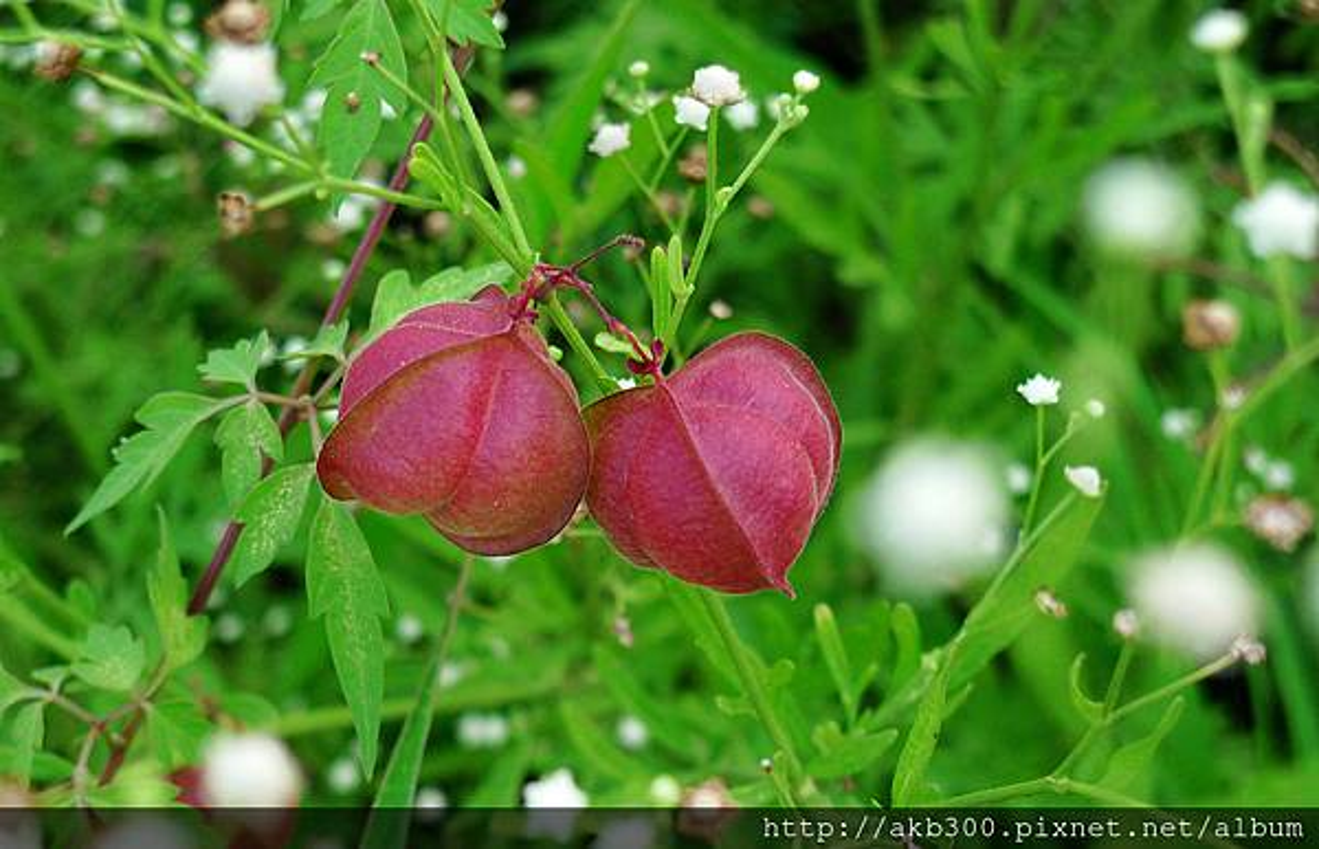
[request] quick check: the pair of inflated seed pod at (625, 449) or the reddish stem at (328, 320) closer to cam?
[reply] The pair of inflated seed pod, it seems.
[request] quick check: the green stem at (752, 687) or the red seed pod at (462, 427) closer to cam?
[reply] The red seed pod, it seems.
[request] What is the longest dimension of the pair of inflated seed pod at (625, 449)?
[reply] 4.5cm or so.
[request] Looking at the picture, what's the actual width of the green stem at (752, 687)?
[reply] Looks like 0.2cm.
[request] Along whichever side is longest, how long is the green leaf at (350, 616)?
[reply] That's around 2.7cm.
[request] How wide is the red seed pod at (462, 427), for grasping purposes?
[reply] Roughly 2.4cm.
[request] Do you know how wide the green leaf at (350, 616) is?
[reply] 0.7cm wide.
